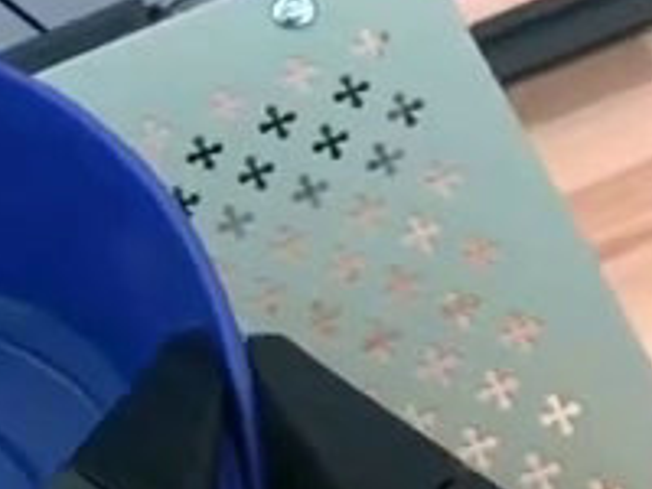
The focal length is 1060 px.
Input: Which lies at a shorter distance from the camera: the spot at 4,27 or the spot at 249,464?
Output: The spot at 249,464
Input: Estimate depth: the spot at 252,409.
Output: 0.094 m
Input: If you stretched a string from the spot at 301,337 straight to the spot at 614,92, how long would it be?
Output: 0.215 m
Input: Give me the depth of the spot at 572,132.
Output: 0.380 m
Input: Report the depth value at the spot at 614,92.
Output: 0.384 m
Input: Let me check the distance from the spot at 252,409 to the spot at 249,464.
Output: 0.005 m
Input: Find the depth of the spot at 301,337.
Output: 0.208 m
